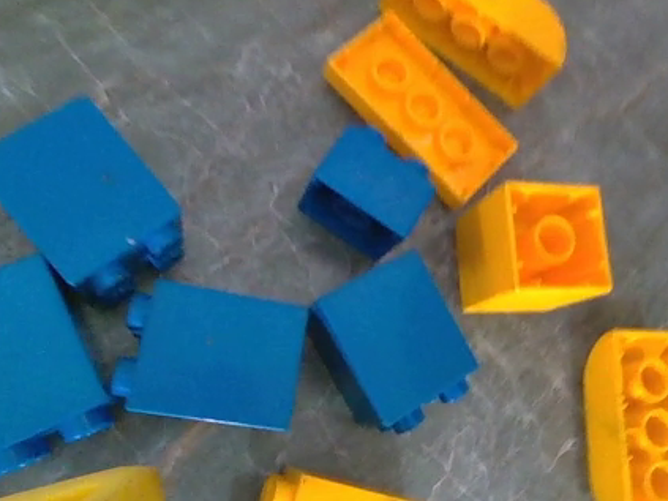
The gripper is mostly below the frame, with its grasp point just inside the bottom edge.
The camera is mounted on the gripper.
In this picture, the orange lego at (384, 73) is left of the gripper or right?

I'm going with left.

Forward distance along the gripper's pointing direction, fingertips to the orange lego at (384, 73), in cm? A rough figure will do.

The orange lego at (384, 73): 15 cm.

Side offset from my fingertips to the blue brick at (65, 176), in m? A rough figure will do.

Roughly 0.09 m left.

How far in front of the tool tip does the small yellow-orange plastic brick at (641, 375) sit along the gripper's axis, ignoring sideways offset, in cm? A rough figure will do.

10 cm or so.

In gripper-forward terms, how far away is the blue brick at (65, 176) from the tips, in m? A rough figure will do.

0.07 m forward.

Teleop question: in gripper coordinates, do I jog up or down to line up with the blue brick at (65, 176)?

You'd move up.

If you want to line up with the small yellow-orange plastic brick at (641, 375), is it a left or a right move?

Right.

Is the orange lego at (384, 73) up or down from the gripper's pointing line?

It's up.

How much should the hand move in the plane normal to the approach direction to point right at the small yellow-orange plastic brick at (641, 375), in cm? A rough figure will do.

Move 7 cm right and 5 cm down.

